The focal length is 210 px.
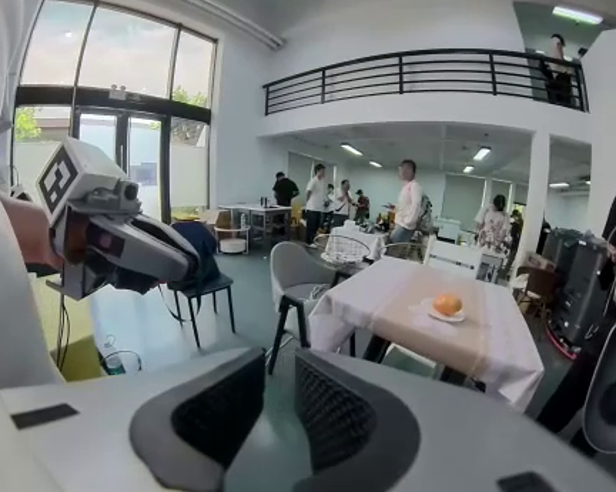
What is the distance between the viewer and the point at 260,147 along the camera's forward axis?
5055 millimetres

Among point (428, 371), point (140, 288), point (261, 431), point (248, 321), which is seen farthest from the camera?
point (248, 321)

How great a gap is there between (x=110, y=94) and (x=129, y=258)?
4519 mm

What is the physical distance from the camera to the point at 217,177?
4.256m

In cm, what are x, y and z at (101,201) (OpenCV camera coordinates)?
(-19.8, -4.3, 15.2)

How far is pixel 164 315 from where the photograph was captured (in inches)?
64.76

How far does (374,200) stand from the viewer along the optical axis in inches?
249.71

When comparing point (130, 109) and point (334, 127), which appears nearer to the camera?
point (130, 109)

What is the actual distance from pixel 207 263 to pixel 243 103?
14.909 feet

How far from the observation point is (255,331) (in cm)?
165.3

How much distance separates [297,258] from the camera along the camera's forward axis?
1.322 meters

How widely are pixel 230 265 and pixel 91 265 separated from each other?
3.059 meters

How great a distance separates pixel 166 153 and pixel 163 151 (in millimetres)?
62

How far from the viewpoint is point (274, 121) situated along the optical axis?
4672 millimetres

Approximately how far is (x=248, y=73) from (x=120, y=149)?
11.273 ft

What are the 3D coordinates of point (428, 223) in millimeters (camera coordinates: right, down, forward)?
(1369, -254, 2307)

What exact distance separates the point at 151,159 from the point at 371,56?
461.3cm

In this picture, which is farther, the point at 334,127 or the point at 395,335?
the point at 334,127

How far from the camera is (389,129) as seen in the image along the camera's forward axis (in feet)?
13.432

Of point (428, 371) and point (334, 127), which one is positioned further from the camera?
point (334, 127)

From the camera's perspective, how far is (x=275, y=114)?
4613 millimetres

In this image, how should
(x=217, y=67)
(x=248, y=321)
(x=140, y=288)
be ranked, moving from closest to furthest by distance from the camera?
(x=140, y=288), (x=248, y=321), (x=217, y=67)

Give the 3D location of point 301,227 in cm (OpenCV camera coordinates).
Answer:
(-14.2, -42.4, 489.2)
